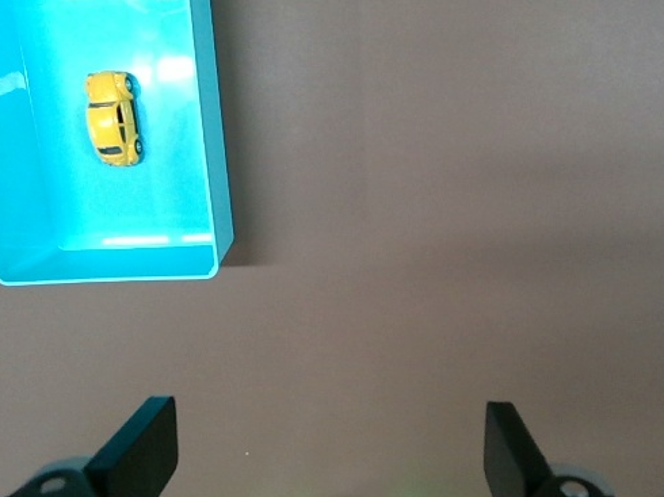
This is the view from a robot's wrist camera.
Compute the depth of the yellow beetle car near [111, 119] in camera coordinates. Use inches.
22 inches

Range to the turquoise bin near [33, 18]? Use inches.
23 inches

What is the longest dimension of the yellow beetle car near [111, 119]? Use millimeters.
101 millimeters

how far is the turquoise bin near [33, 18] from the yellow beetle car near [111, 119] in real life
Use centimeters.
15 centimeters

